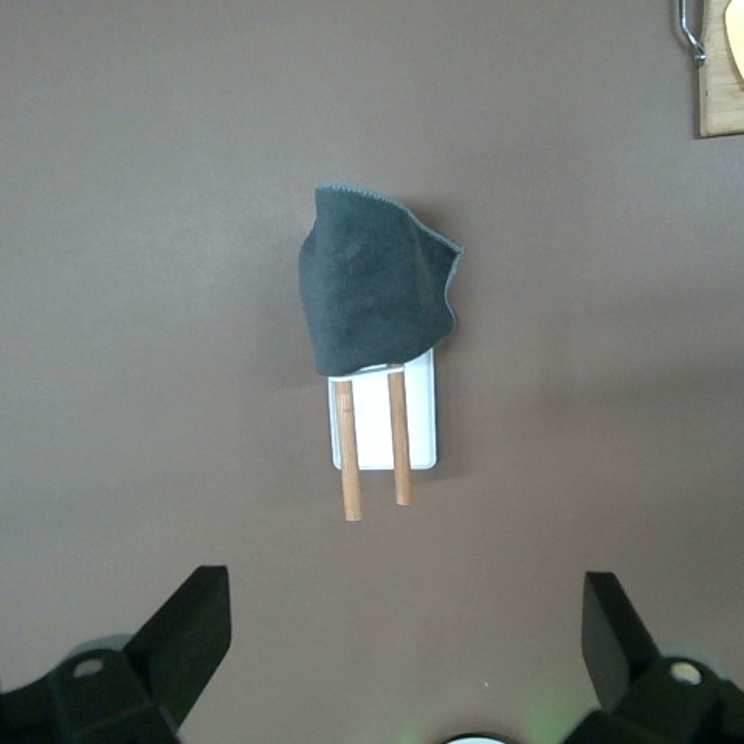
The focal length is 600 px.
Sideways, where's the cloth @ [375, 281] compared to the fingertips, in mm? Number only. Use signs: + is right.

-44

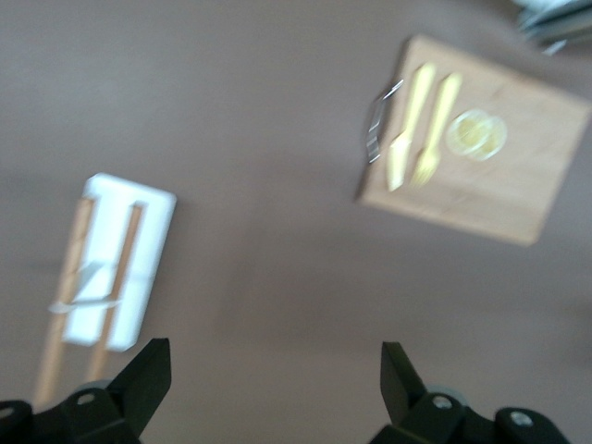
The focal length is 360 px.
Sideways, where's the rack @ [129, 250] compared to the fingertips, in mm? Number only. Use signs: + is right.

-178

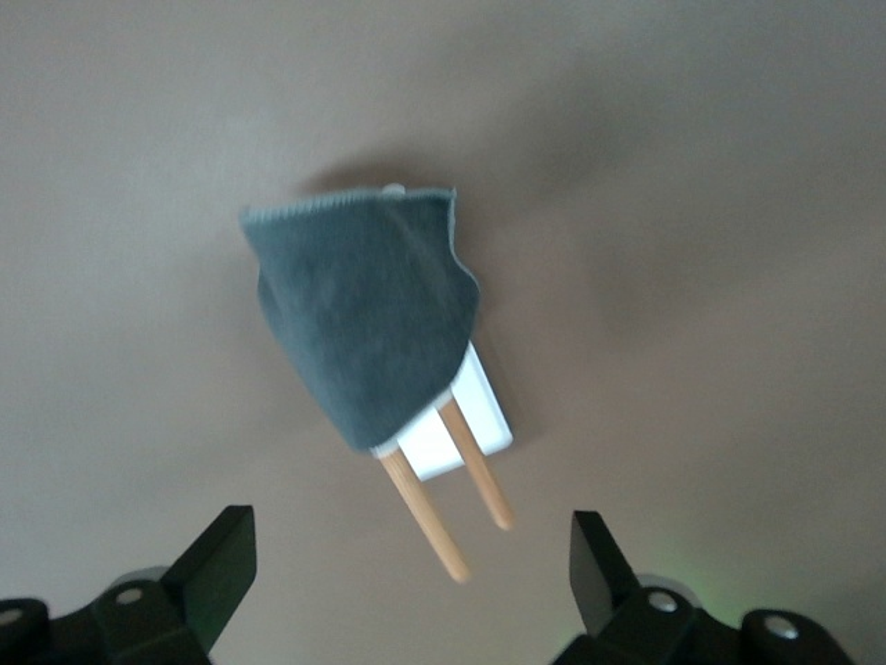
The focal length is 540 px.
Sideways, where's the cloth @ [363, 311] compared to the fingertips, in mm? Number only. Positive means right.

-35

